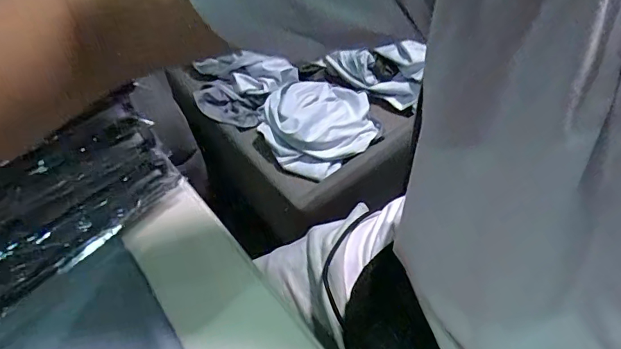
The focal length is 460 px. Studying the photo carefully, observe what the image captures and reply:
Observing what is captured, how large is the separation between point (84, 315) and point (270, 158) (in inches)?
25.61

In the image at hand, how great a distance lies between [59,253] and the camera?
37.6 cm

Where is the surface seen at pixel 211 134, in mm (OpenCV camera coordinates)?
(-219, -89, 1043)

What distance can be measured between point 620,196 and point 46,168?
14.37 inches

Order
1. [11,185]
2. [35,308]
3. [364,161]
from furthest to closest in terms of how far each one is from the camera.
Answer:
[364,161] > [35,308] > [11,185]

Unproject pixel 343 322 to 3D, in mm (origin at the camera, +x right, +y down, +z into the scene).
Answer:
(37, 165, 513)

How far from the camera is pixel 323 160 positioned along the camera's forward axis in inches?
38.87

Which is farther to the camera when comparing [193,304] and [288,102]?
[288,102]

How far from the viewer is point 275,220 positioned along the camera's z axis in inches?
39.29

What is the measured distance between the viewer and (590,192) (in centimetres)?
23.8

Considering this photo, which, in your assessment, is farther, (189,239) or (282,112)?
(282,112)

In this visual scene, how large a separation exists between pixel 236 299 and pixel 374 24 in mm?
240

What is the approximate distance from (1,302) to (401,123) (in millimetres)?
828

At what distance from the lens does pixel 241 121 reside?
1065mm

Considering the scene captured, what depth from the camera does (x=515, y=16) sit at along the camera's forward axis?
0.706 feet

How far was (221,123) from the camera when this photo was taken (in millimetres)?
1052

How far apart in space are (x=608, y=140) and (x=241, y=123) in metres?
0.906

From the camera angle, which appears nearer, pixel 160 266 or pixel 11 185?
pixel 11 185

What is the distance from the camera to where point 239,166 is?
1.009m

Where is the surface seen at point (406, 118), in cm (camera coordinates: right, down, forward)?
(21.8, -12.5, 104.2)

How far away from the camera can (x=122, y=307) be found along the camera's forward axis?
0.367 meters

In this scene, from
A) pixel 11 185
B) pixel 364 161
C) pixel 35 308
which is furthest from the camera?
pixel 364 161

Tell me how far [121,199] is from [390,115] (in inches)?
29.70
